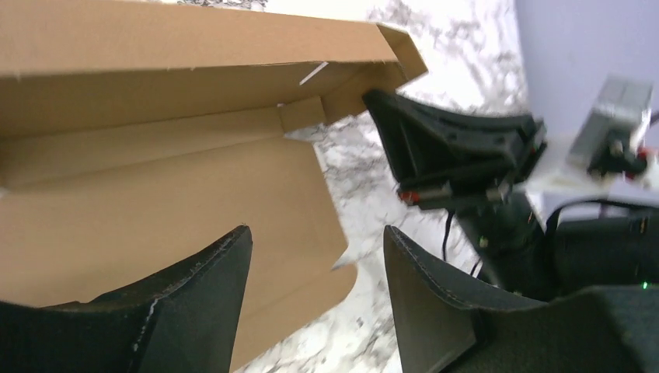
| the cardboard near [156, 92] lateral displacement from the fingertips | 9 cm left |
| fingers to the cardboard forward along the gripper's pointing direction | 8 cm |
